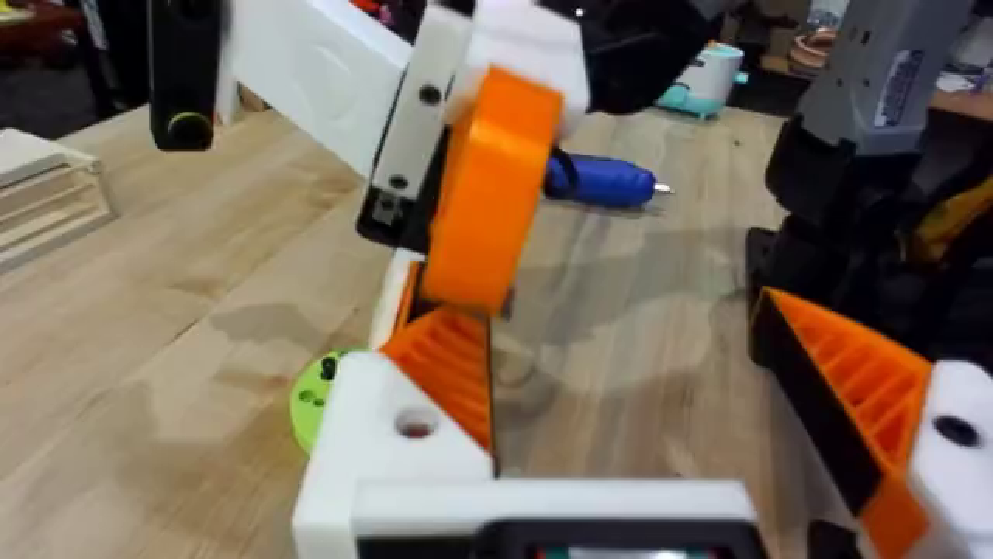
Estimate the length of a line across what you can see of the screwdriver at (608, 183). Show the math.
Physical size ≈ 4.6 cm
Edges: (605, 205), (612, 159)
Size in pixels = √((612 − 605)² + (205 − 159)²) = 47 px
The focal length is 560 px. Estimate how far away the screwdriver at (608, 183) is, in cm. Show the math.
Depth = focal length × physical size / size in pixels = 560 × 4.6 / 47 = 54.8 cm
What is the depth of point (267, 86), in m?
0.25
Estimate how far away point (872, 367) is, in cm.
16.1
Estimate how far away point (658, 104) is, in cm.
83.9
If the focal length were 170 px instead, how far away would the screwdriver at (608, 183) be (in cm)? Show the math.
Depth = focal length × physical size / size in pixels = 170 × 4.6 / 47 = 16.6 cm
